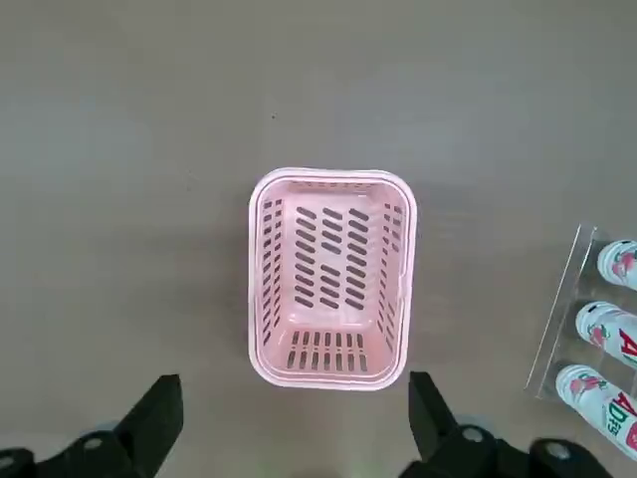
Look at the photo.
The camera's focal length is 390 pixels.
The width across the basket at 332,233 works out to 19.6cm.
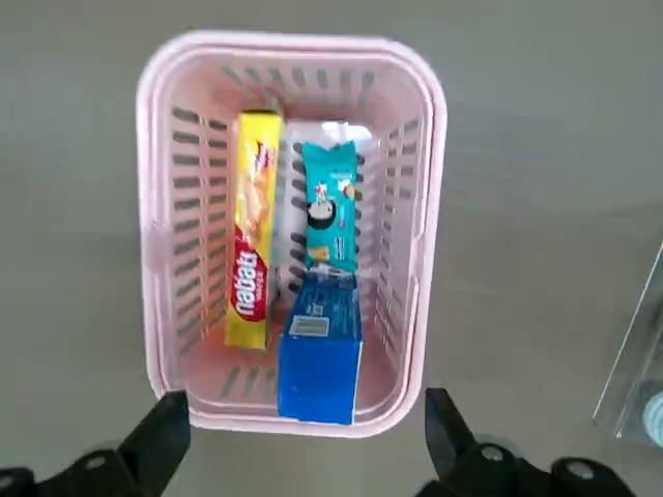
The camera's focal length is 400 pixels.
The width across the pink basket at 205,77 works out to 19.7cm.
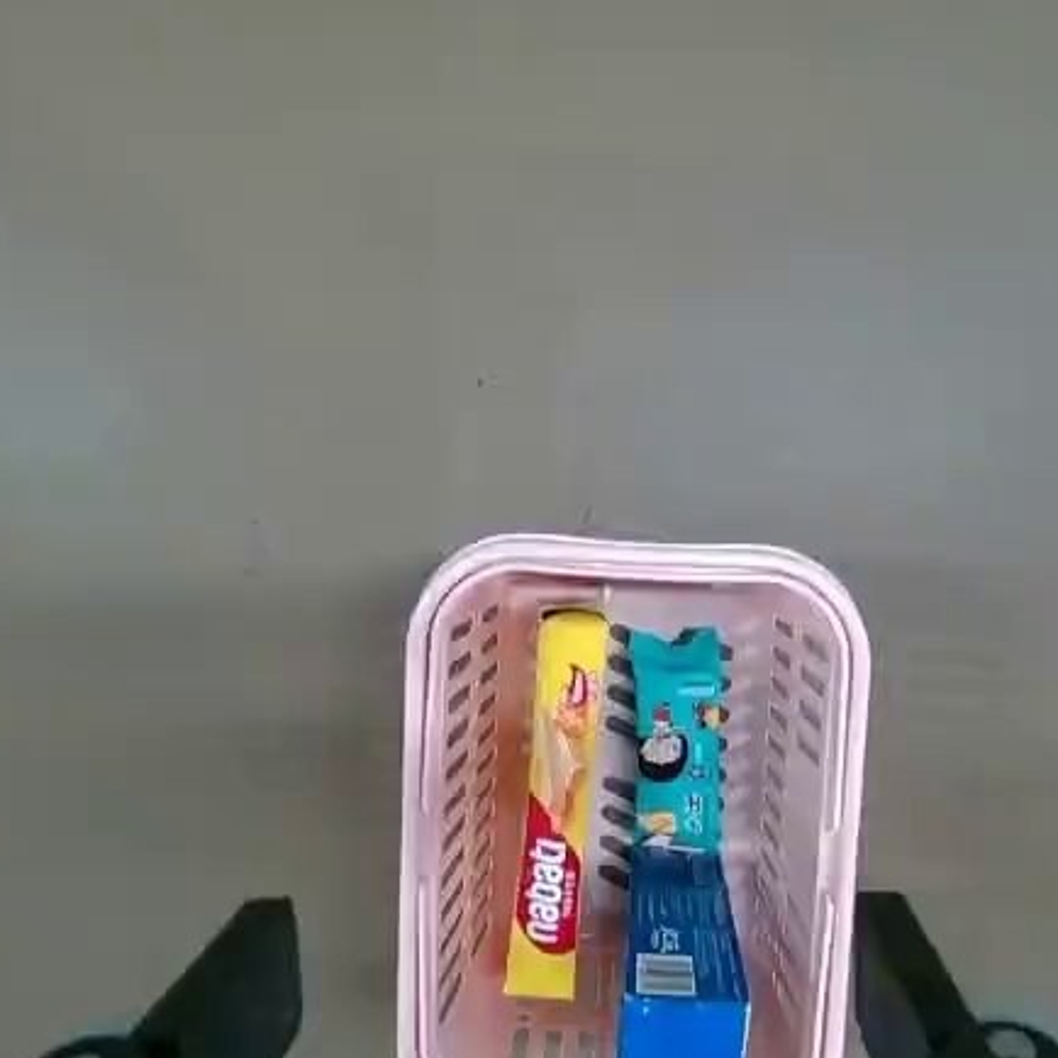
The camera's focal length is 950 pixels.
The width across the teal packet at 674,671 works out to 4.3cm.
